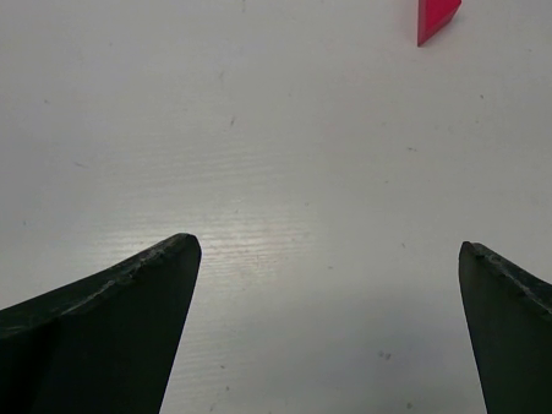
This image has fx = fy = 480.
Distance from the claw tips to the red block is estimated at thirty centimetres.
